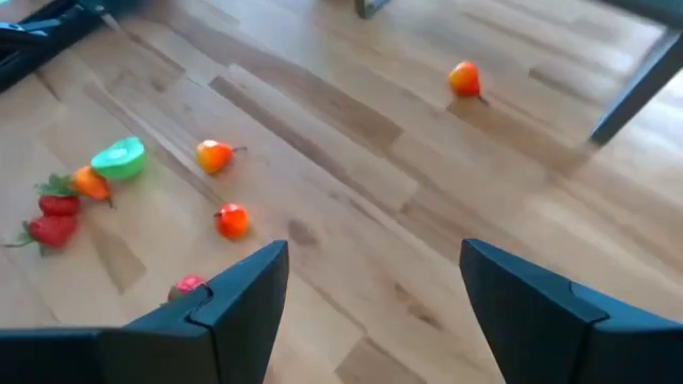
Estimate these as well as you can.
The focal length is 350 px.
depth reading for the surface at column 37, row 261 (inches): 13.0
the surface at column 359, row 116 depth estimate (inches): 14.6
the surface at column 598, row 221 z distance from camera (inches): 11.7
